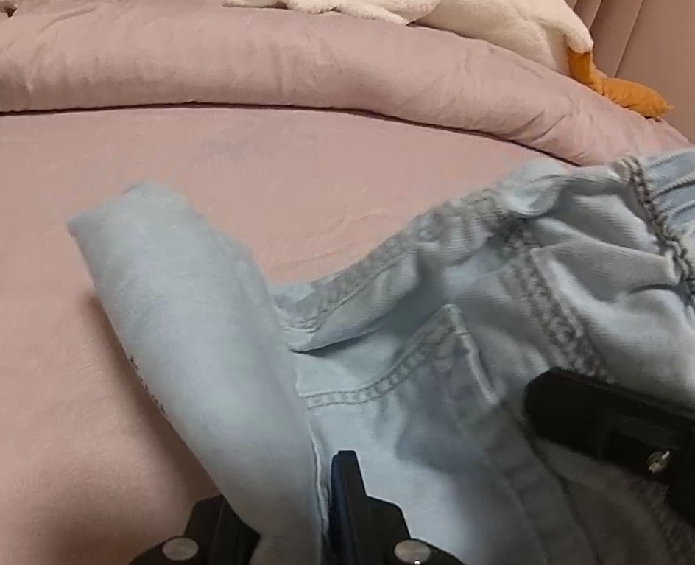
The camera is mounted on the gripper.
Query: Is the surface at [369, 373] nearer to the point the photo was taken from than the surface at [475, 88]?
(A) No (B) Yes
Result: B
Query: distance camera the surface at [492, 65]
(A) 72.9cm (B) 42.0cm (C) 24.2cm
Result: B
Query: Which would the camera see as farther away: the surface at [14, 317] or the surface at [112, 88]?
(A) the surface at [112, 88] (B) the surface at [14, 317]
Result: A
Query: Say how much deeper the surface at [58, 184] sits than the surface at [500, 521].
(A) 5.6cm (B) 10.1cm
Result: B
